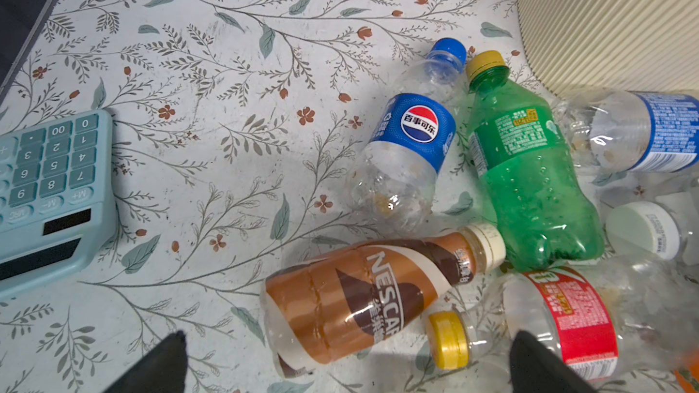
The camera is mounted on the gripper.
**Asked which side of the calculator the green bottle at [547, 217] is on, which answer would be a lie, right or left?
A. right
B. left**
B.

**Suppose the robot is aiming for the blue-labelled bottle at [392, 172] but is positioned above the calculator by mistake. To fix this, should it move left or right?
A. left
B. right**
B.

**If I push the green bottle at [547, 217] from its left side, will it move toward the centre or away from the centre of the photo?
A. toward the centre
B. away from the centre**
B.

